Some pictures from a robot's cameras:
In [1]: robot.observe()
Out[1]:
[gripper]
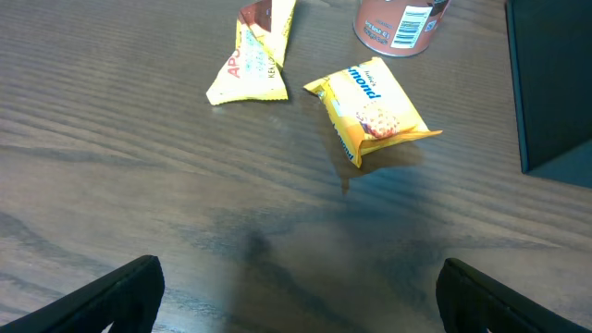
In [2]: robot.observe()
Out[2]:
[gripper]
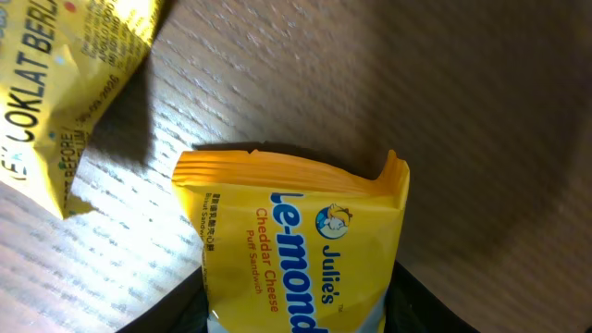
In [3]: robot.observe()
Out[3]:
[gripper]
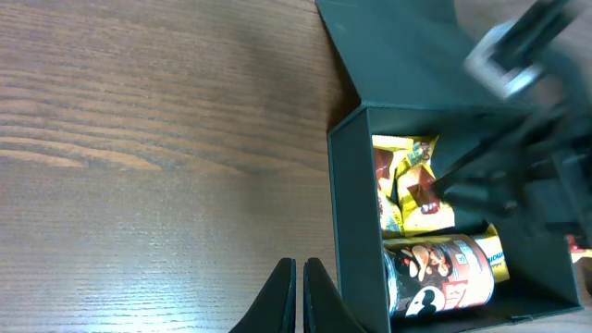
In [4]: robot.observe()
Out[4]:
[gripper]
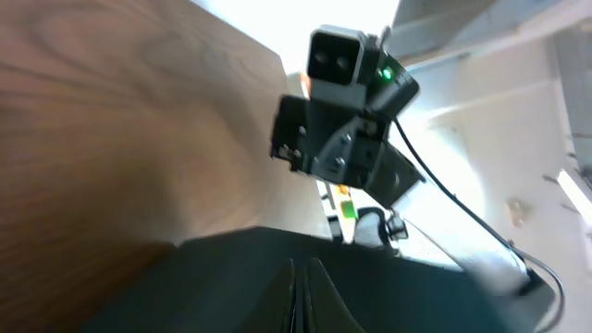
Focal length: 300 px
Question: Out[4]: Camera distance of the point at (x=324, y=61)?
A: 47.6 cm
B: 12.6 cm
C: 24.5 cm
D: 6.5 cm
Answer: C

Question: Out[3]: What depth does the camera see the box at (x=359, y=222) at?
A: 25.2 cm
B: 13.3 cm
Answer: A

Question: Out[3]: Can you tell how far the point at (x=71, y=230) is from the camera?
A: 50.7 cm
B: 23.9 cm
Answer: B

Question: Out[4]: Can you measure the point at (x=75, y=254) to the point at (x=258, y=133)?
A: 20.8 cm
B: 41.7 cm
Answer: B

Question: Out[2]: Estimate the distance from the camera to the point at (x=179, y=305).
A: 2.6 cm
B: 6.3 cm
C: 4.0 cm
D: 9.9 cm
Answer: B

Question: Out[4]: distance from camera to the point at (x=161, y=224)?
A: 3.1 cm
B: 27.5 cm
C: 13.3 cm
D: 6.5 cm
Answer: B

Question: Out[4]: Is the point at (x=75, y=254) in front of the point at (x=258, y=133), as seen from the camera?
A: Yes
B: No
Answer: A

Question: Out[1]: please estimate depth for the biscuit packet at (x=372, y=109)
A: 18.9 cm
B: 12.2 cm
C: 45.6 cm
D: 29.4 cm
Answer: A

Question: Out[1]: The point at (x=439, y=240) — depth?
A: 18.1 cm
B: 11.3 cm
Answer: A

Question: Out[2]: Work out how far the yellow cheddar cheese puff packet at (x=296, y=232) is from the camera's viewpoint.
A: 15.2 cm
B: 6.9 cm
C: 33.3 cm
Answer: B

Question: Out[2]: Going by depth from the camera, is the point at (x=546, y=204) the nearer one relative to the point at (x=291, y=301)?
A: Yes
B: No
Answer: B

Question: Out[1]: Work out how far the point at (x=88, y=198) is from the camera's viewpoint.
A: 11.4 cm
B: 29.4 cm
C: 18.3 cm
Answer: C

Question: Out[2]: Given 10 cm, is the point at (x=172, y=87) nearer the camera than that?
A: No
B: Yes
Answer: B

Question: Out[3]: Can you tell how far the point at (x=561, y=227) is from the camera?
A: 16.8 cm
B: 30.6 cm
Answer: A

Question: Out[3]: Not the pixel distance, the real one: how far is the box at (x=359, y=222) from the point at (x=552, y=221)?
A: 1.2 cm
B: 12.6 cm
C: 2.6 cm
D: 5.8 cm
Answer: B

